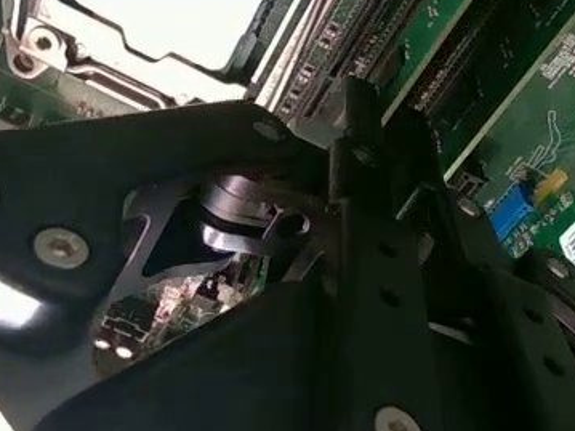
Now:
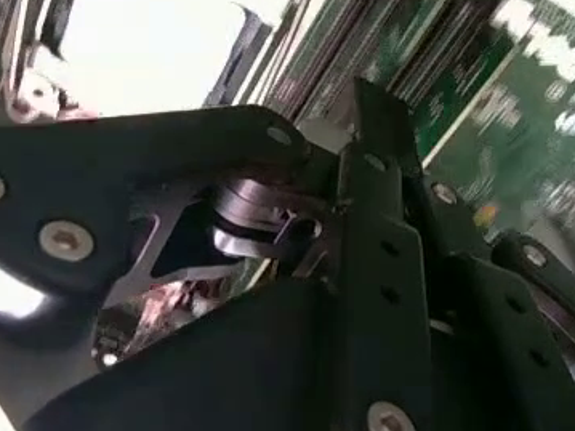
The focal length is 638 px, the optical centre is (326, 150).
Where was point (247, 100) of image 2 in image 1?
[283, 49]
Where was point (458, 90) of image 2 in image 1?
[536, 29]
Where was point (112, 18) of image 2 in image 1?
out of view
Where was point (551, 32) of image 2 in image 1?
out of view
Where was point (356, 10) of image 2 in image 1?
out of view
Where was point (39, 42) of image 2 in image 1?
out of view
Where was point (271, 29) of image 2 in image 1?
out of view
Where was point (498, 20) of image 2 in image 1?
out of view
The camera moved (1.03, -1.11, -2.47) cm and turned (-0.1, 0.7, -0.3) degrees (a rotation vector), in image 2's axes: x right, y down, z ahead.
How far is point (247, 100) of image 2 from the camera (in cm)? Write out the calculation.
Match in image 1: (283, 49)
Lens distortion: small
With the camera's turn undone = (283, 49) rotated by (0.1, -0.7, 0.3) degrees = (276, 48)
Shift in y = 48 - 100 = -52 px
Pixels from centre = 48 - 150 = -102 px
Depth = (focal length · move down - pixels from centre · move ahead) / shift = (638 · (-1.11) - (-102) · (-2.47)) / (-52) = (-708.18 - 251.94) / (-52) = -960.12 / (-52) = 18.5 cm
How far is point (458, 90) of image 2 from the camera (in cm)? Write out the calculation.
Match in image 1: (536, 29)
Lens distortion: small
With the camera's turn undone = (536, 29) rotated by (0.1, -0.7, 0.3) degrees = (528, 29)
Shift in x = 528 - 458 = 70 px
Pixels from centre = 528 - 326 = 202 px
Depth = (focal length · move right - pixels from centre · move ahead) / shift = (638 · 1.03 - 202 · (-2.47)) / 70 = (657.14 - (-498.94)) / 70 = 1156.08 / 70 = 16.5 cm
